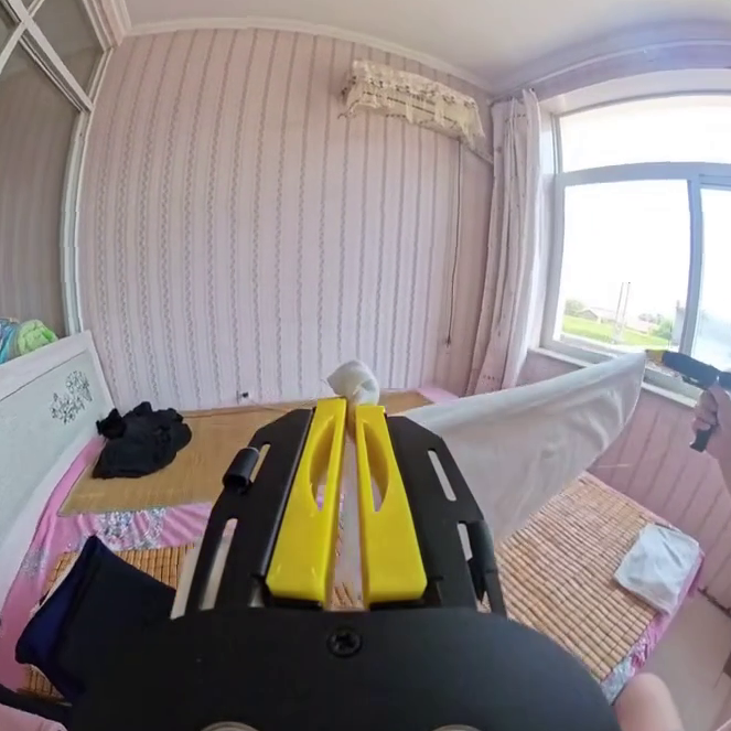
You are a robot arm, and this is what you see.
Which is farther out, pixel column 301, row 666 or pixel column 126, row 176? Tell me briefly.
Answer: Looks like pixel column 126, row 176.
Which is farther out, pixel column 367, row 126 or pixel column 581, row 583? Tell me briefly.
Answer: Looks like pixel column 367, row 126.
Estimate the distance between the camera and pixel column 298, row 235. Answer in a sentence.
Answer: It's roughly 5.6 feet from the lens.
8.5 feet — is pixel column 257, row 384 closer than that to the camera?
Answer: Yep
